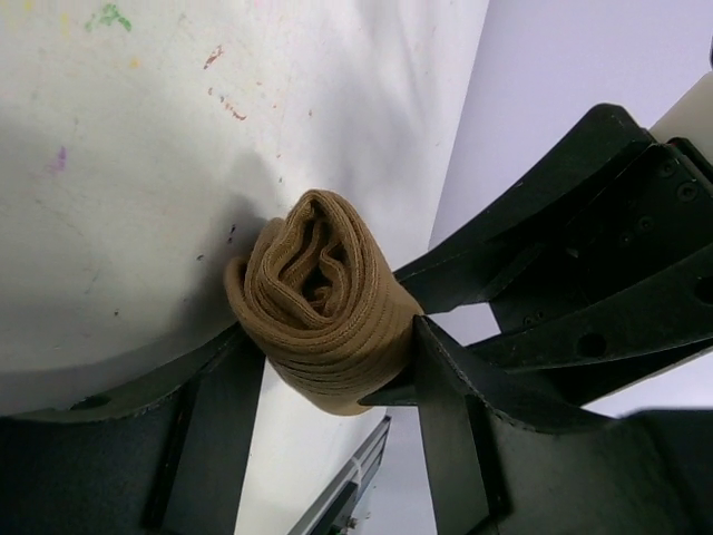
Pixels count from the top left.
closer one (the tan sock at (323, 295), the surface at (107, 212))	The surface at (107, 212).
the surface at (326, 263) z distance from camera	121mm.
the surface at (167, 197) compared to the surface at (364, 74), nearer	The surface at (167, 197).
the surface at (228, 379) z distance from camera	107mm.
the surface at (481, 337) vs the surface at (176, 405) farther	The surface at (481, 337).
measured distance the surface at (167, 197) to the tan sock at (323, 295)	48mm.
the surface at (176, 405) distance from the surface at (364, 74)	188mm.
